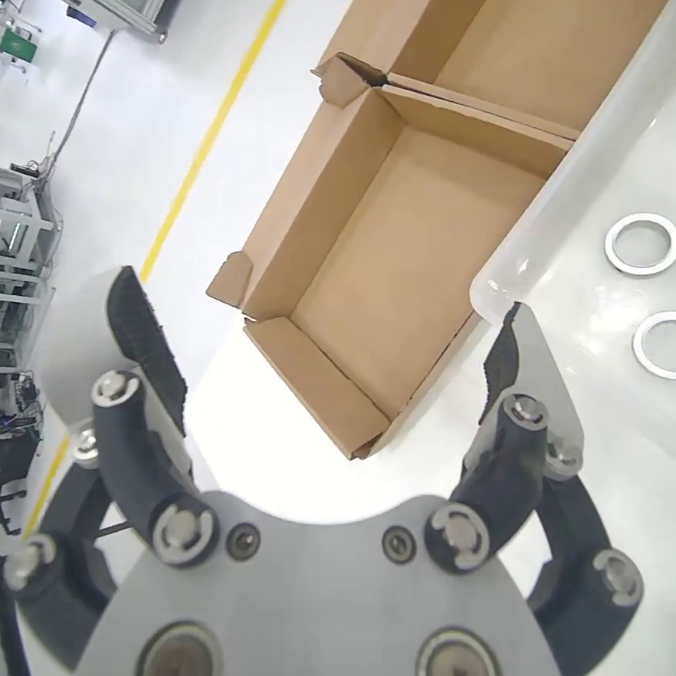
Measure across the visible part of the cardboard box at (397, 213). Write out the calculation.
Physical span ~ 32.3 cm
Opposite edges: (290, 387), (464, 106)
Apparent span = sqrt((464 - 290)**2 + (387 - 106)**2) = 331 px
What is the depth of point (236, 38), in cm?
196.2
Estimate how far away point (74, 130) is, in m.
3.355
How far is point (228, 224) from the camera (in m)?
1.771
